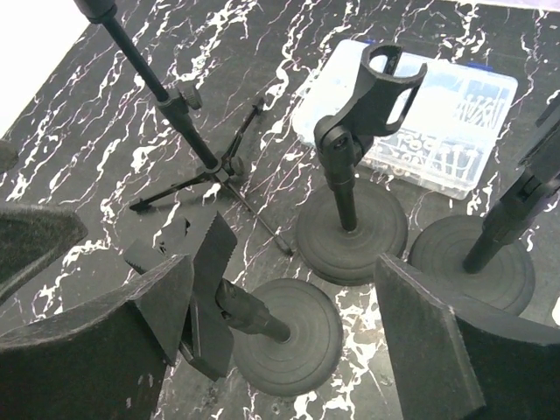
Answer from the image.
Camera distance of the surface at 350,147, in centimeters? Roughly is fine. About 24 cm
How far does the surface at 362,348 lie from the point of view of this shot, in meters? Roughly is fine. About 0.35 m
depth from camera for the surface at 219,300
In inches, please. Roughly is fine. About 8 in
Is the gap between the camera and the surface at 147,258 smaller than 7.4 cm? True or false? False
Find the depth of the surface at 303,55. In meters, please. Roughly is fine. About 0.52 m
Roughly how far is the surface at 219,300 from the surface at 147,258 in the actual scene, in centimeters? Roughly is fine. About 5 cm
